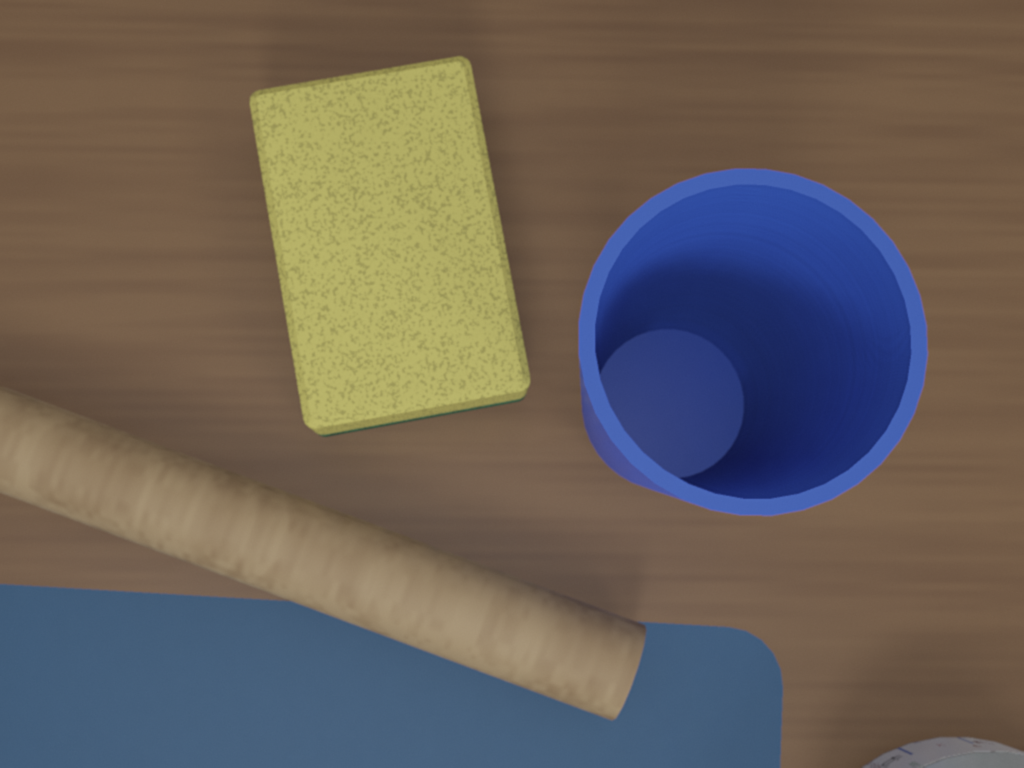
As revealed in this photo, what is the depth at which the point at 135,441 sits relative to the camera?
0.34m

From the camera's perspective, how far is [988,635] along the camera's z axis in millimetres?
362

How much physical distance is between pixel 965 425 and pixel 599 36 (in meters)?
0.14

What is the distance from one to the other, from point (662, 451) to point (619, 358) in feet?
0.09

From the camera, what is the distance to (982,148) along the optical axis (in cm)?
37.9

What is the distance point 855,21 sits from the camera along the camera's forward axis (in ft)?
1.25

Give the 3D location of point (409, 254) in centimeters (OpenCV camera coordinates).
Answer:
(-2.5, -3.2, 34.2)

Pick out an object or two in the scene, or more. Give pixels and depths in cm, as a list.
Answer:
- sponge (389, 247): 34.2 cm

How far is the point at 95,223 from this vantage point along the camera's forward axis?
0.37m

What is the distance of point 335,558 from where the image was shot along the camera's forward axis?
13.16 inches

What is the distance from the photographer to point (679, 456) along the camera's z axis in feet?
1.19

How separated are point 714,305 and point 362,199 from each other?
0.298 feet

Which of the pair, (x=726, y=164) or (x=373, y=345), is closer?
(x=373, y=345)

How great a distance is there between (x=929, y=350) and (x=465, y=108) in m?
0.14

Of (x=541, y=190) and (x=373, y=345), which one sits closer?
(x=373, y=345)

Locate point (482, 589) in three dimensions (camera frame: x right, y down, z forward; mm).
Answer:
(-7, 50, 336)

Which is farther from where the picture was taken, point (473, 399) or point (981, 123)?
point (981, 123)

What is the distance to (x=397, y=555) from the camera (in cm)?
33.7
